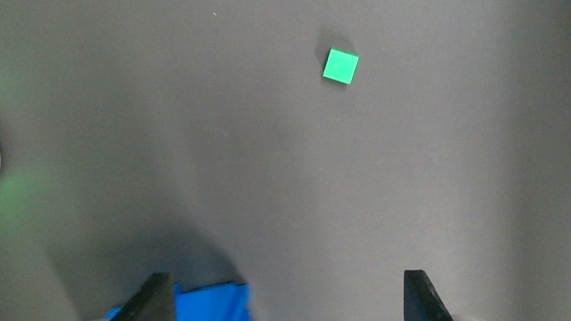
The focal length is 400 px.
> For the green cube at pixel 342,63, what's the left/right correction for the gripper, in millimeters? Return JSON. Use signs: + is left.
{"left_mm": -44}
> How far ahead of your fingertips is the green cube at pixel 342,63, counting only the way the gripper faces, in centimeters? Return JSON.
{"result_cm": 32.9}
